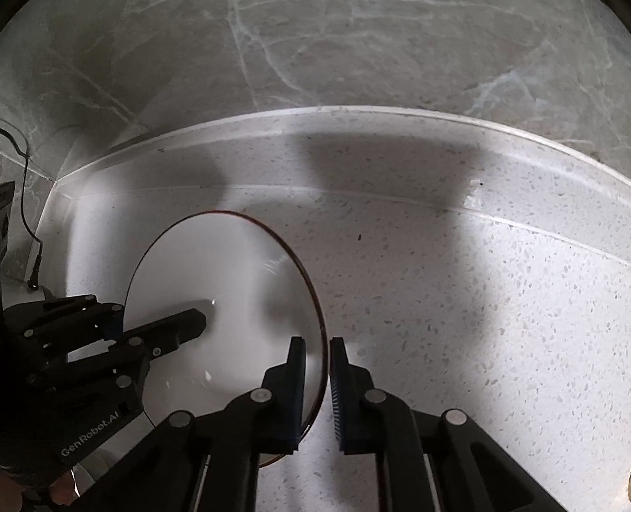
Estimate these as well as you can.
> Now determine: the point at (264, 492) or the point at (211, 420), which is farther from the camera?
the point at (264, 492)
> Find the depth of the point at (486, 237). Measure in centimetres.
14.0 centimeters
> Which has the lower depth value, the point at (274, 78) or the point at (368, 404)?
the point at (368, 404)
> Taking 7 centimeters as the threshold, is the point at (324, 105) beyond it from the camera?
yes
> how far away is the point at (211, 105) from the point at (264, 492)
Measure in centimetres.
26.3 centimeters
